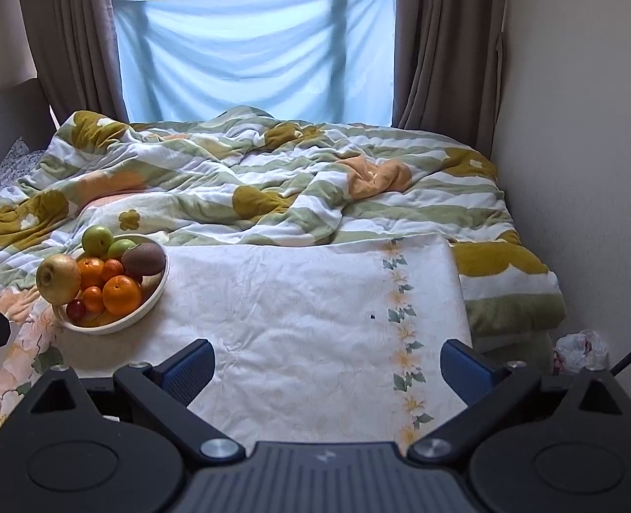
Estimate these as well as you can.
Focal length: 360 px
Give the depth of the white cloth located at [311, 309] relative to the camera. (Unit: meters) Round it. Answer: Roughly 0.46 meters
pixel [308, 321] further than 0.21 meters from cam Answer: Yes
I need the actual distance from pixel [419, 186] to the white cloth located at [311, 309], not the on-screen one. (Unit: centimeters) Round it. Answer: Roughly 67 centimeters
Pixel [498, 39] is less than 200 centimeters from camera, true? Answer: Yes
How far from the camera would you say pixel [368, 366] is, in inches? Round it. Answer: Roughly 16 inches
